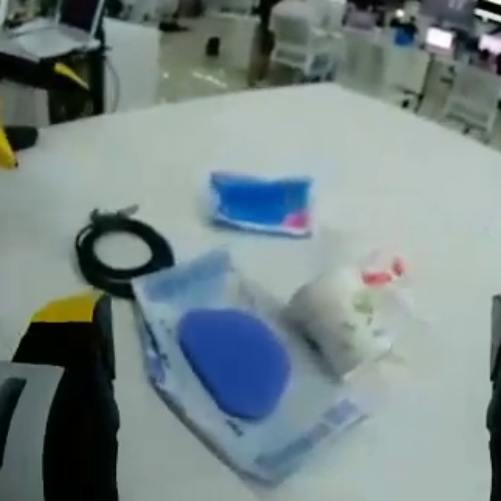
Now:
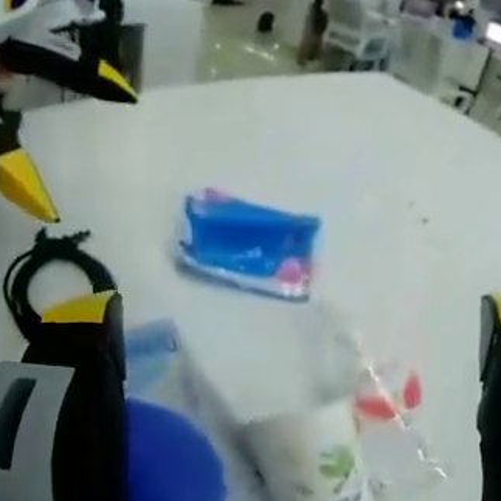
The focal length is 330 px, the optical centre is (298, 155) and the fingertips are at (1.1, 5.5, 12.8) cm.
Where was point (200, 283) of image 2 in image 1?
[231, 232]
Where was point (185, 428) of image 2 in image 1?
[249, 321]
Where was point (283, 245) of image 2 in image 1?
[286, 202]
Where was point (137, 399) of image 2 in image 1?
[205, 308]
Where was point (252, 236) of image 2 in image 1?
[264, 197]
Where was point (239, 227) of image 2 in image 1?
[254, 190]
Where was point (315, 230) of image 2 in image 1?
[309, 187]
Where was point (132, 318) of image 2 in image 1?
[188, 256]
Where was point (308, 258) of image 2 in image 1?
[306, 209]
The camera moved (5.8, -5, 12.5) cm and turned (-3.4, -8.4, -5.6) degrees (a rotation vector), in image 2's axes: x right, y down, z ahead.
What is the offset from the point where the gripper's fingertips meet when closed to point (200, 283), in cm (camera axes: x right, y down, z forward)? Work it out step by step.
Match in image 1: (231, 232)
Lens distortion: too large to triangulate
Estimated depth ≈ 27.2 cm
Right of the camera ≈ -8.8 cm
Down from the camera ≈ 11.5 cm
Offset = (right, down, depth) − fingertips = (-8.8, 11.5, 27.2) − (1.1, 5.5, 12.8) = (-9.9, 6.0, 14.4) cm
If I closed now, would that point be between the fingertips? no
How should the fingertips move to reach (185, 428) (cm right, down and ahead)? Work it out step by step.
Match in image 1: (249, 321)
Lens distortion: too large to triangulate
Estimated depth ≈ 14.8 cm
Right of the camera ≈ -7.3 cm
Down from the camera ≈ 17.6 cm
Offset = (right, down, depth) − fingertips = (-7.3, 17.6, 14.8) − (1.1, 5.5, 12.8) = (-8.4, 12.1, 2.0) cm
If I closed now, would that point be between the fingertips? no
